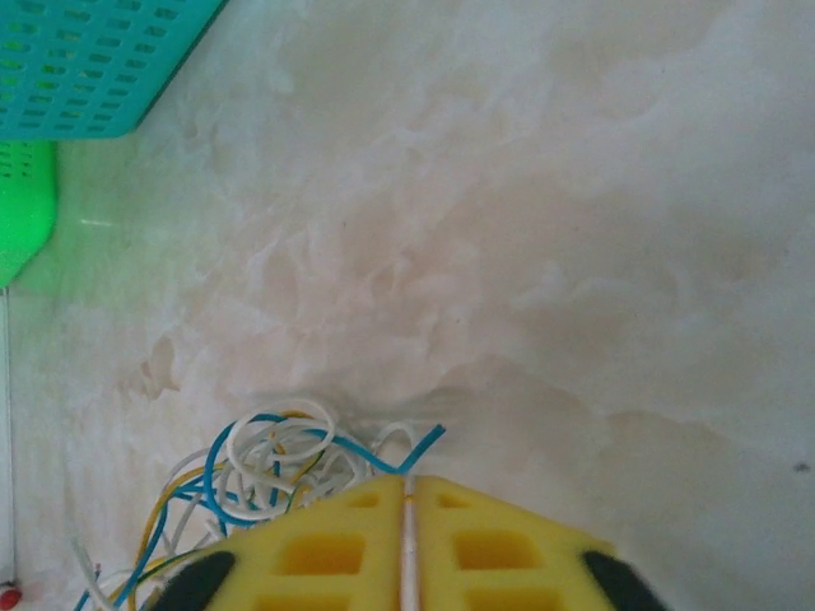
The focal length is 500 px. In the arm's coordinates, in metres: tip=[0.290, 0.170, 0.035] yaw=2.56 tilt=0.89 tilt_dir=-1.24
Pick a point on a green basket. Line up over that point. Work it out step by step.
Green basket: pixel (27, 162)
Going straight down, the gripper lands at: (487, 473)
Offset right in the image ≈ -0.357 m
Offset up in the image ≈ 0.148 m
Image right, in the arm's axes = (cos(yaw), sin(yaw)) = (cos(2.56), sin(2.56)) = (-0.836, 0.549)
Image up, in the arm's axes = (-sin(yaw), cos(yaw)) = (-0.549, -0.836)
Move = offset right × image right + offset up × image up = -0.357 × (-0.836, 0.549) + 0.148 × (-0.549, -0.836) = (0.217, -0.320) m
Target = tip + move = (0.290, 0.170) + (0.217, -0.320) = (0.507, -0.150) m
Distance to move = √(0.217² + (-0.320)²) = 0.387 m
Lined up before moving (within 0.02 m)? 0.387 ≥ 0.02, so no
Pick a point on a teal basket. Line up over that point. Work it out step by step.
Teal basket: pixel (85, 64)
Going straight down, the gripper lands at: (487, 473)
Offset right in the image ≈ -0.157 m
Offset up in the image ≈ 0.136 m
Image right, in the arm's axes = (cos(yaw), sin(yaw)) = (cos(2.56), sin(2.56)) = (-0.836, 0.549)
Image up, in the arm's axes = (-sin(yaw), cos(yaw)) = (-0.549, -0.836)
Move = offset right × image right + offset up × image up = -0.157 × (-0.836, 0.549) + 0.136 × (-0.549, -0.836) = (0.057, -0.200) m
Target = tip + move = (0.290, 0.170) + (0.057, -0.200) = (0.347, -0.030) m
Distance to move = √(0.057² + (-0.200)²) = 0.208 m
Lined up before moving (within 0.02 m)? 0.208 ≥ 0.02, so no
